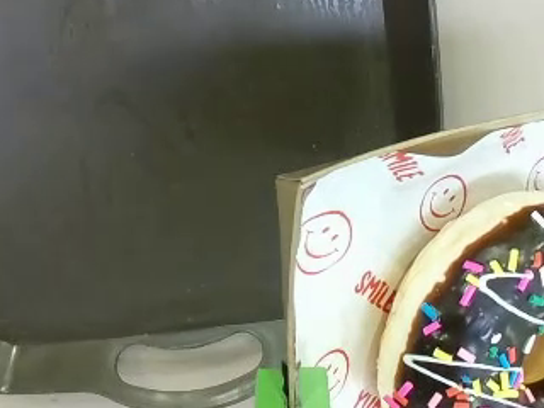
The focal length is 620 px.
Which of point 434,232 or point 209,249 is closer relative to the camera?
point 434,232

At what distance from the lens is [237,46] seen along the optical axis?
0.916 ft

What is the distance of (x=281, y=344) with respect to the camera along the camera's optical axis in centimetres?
33.4

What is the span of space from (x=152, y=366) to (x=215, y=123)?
0.149m

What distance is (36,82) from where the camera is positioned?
284mm

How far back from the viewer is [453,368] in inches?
6.35

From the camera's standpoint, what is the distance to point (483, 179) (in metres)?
0.165

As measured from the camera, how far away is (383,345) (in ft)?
0.531

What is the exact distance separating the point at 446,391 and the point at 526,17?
0.198 meters

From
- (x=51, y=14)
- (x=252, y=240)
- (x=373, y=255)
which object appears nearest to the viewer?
(x=373, y=255)

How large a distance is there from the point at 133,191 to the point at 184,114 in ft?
0.160

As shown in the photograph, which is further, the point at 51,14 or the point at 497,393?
the point at 51,14

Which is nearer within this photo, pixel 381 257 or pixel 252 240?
pixel 381 257

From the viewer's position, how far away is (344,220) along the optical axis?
14.9 cm

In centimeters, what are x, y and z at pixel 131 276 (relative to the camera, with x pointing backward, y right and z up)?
(-32.7, -7.6, -3.9)

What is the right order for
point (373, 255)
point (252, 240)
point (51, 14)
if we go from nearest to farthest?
point (373, 255)
point (51, 14)
point (252, 240)

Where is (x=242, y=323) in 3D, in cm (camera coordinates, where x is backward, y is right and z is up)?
(-34.1, -1.7, -6.7)

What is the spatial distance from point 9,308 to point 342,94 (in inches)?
8.85

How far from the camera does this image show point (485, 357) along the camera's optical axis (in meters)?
0.162

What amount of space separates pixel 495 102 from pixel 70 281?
0.807 ft

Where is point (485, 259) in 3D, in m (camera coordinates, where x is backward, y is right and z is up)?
(-0.157, 0.057, -0.015)

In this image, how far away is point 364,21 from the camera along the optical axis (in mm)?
274

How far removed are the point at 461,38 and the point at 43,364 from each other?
0.295 metres
